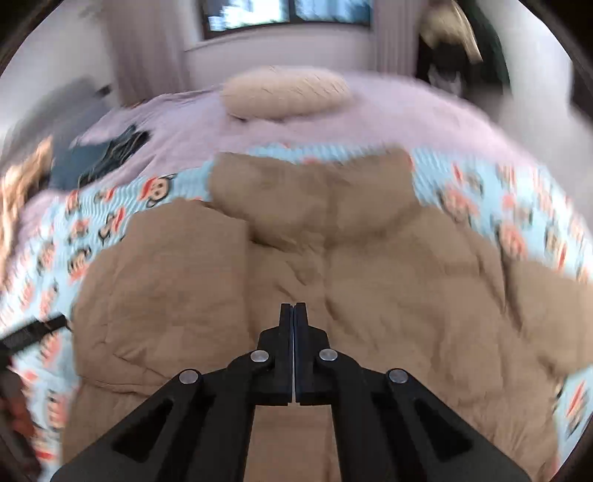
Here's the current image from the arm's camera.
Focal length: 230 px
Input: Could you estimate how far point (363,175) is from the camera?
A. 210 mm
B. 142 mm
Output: A. 210 mm
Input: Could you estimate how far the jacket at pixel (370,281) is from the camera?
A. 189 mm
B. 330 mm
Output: A. 189 mm
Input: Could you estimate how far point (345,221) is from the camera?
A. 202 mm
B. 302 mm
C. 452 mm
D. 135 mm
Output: A. 202 mm
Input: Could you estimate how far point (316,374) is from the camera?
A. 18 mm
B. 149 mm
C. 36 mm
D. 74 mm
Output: D. 74 mm
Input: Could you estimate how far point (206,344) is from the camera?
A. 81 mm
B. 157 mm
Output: B. 157 mm
